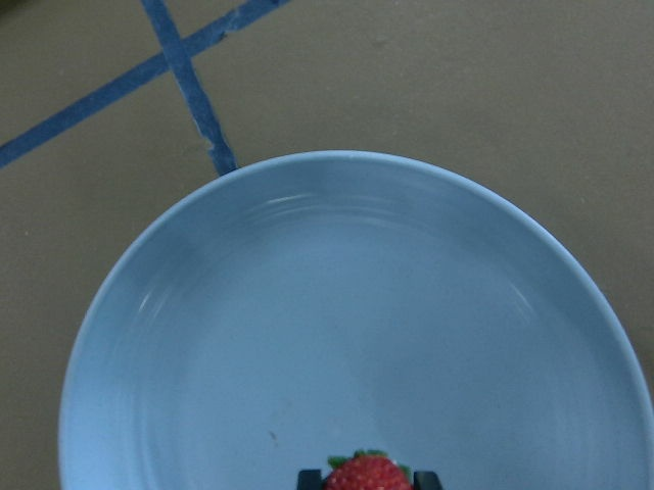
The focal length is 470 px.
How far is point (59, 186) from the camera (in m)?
0.213
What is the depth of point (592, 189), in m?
0.171
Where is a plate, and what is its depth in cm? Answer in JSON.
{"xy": [204, 336], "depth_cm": 18.9}
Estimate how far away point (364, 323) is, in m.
0.179
